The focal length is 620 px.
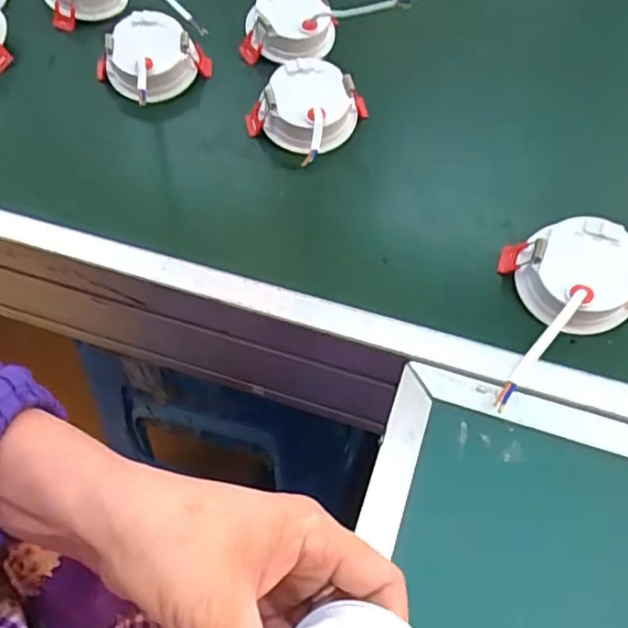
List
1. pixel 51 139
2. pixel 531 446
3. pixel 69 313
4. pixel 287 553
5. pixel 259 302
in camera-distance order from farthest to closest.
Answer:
1. pixel 51 139
2. pixel 69 313
3. pixel 259 302
4. pixel 531 446
5. pixel 287 553

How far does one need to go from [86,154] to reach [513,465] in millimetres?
427

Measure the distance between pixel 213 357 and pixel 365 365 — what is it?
0.13 metres

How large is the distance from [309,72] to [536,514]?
33.9cm

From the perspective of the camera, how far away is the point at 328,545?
0.730ft

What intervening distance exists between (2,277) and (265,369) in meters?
0.21

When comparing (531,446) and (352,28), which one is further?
(352,28)

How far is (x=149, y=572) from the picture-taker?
0.673 feet

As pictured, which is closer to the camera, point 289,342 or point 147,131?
point 289,342

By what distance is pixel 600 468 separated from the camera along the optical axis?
12.93 inches

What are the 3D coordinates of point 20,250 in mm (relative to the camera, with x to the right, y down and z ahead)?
(-197, -43, 410)

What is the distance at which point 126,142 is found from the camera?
0.52 m

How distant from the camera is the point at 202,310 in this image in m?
0.40

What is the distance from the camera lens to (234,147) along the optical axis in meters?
0.48

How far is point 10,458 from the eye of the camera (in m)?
0.24

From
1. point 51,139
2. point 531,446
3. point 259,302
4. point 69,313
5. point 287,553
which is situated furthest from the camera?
point 51,139

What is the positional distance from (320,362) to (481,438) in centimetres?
11.4

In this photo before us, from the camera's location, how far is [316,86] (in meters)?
0.48

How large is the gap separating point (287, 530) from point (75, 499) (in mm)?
80

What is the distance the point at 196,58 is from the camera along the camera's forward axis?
1.644ft

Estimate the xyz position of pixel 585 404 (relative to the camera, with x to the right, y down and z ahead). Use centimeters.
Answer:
(15.1, 5.1, 35.2)

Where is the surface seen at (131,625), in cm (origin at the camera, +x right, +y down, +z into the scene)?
(-10.2, 17.4, 33.3)

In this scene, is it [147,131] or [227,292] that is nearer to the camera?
[227,292]
